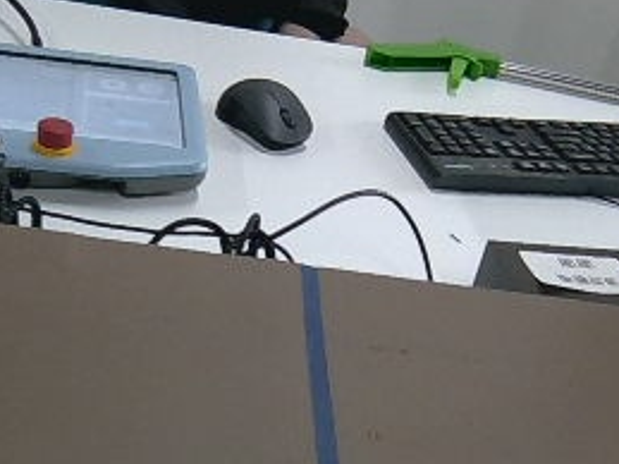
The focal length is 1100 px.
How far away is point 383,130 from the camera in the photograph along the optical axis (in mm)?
1121

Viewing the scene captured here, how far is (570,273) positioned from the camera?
0.785 metres

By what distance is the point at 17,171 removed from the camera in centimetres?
85.4

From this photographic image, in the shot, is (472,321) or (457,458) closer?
(457,458)

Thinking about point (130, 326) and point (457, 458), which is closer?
point (457, 458)

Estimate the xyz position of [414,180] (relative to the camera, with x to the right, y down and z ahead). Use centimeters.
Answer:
(9.6, -4.6, 103.1)

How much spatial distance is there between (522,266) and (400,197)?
0.756 feet

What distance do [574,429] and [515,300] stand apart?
12.0 cm

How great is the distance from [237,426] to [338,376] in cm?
7.2

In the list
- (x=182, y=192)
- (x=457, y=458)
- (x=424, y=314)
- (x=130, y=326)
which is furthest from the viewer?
(x=182, y=192)

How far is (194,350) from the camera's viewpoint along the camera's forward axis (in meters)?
0.558

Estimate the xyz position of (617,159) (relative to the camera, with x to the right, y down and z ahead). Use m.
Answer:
(0.305, -0.071, 1.123)

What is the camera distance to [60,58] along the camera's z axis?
1.034 metres

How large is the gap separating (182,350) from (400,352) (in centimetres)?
11.9

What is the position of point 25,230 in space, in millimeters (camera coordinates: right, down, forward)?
(-161, -1, 623)

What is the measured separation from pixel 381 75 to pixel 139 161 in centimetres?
44.4

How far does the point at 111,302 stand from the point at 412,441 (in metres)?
0.175

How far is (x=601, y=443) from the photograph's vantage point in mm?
558

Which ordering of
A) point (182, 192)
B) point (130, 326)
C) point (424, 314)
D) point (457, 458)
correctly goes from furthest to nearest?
point (182, 192)
point (424, 314)
point (130, 326)
point (457, 458)

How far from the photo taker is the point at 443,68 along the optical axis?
4.274 ft

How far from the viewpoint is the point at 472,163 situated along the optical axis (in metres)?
1.049

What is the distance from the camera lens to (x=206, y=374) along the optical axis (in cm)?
54.2

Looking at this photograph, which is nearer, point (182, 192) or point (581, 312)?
point (581, 312)
